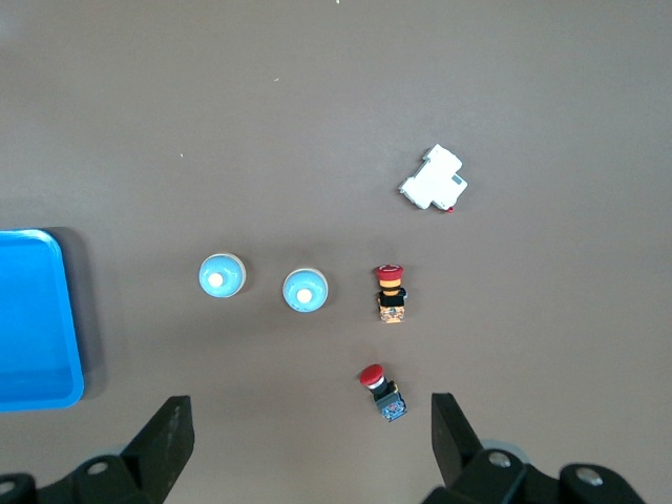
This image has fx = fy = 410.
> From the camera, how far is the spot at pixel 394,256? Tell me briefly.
Maybe 58.0 cm.
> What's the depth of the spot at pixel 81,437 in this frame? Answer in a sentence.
I'd estimate 62.8 cm.
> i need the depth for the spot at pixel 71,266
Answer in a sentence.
Its depth is about 58.7 cm.
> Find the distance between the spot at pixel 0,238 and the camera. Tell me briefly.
Somewhere near 54.8 cm.
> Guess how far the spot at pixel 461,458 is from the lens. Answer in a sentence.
It's about 11.4 cm away.
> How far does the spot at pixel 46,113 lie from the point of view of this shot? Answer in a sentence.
It's roughly 55.6 cm from the lens.
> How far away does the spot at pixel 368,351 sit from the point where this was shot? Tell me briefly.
60.2 cm.
